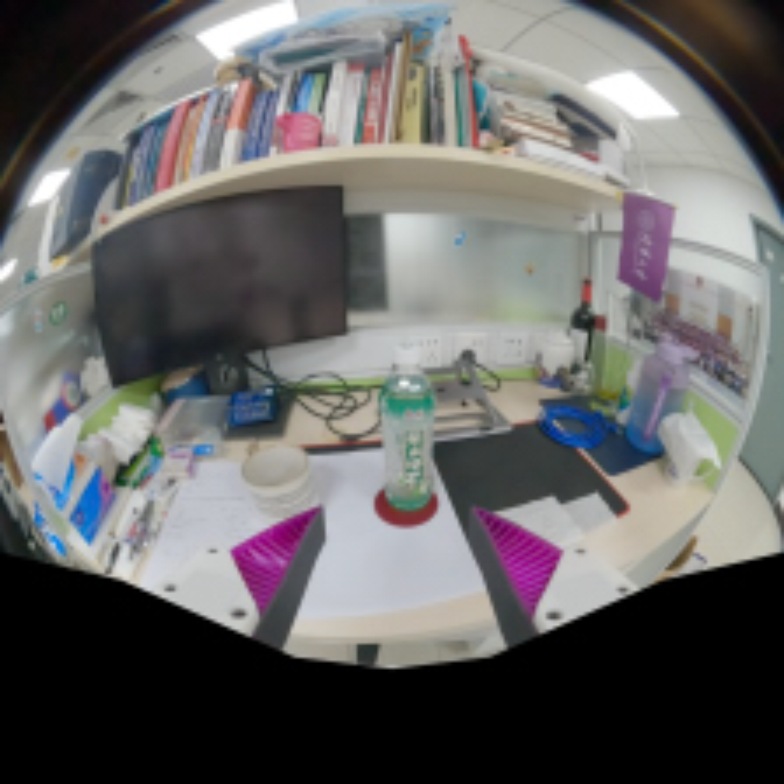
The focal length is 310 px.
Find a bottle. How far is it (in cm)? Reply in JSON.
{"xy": [407, 397], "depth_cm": 30.7}
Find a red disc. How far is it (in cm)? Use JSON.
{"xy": [386, 509], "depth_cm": 38.6}
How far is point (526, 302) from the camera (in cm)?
72.0
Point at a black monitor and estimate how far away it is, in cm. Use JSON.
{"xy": [183, 288], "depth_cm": 45.3}
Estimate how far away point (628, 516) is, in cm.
31.6
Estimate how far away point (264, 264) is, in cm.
50.8
